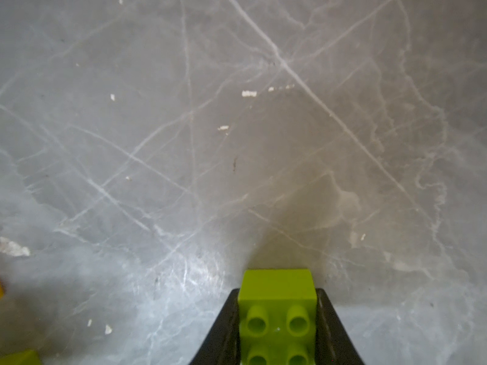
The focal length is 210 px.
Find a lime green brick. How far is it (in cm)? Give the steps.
Pixel: (277, 299)
Endpoints: (239, 317), (315, 317)
Apparent size = 315 - 239 = 76 px
Physical size: about 3.0 cm
Distance = focal length * physical size / apparent size = 210 * 3.0 / 76 = 8.3 cm
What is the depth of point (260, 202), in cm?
9.7
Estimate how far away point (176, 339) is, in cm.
10.8
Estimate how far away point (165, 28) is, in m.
0.09
